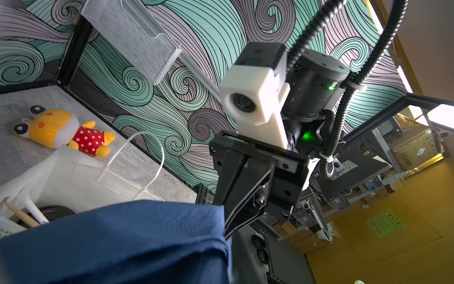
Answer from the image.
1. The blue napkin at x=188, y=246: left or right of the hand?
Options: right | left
left
